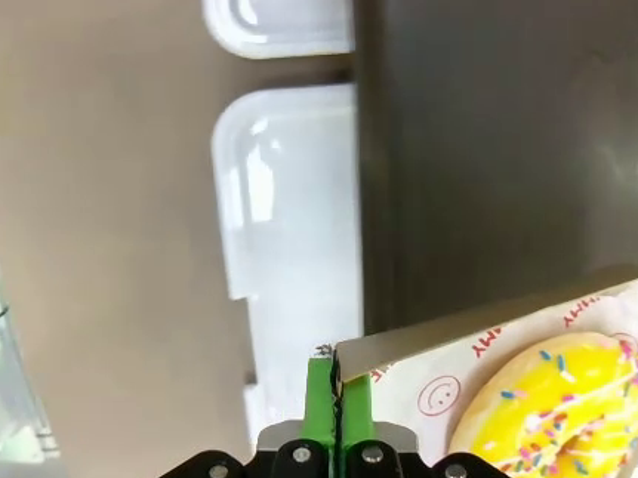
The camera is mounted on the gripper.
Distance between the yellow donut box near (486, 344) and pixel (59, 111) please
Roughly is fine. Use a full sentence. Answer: Going straight from the yellow donut box near (486, 344) to pixel (59, 111) covers 16 in.
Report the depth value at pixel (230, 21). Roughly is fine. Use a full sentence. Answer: Pixel (230, 21) sits 16 in from the camera.
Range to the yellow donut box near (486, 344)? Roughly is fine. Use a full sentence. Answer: The distance between the lens and the yellow donut box near (486, 344) is 6 in.
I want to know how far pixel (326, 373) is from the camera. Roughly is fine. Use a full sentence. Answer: Pixel (326, 373) is at a depth of 5 in.
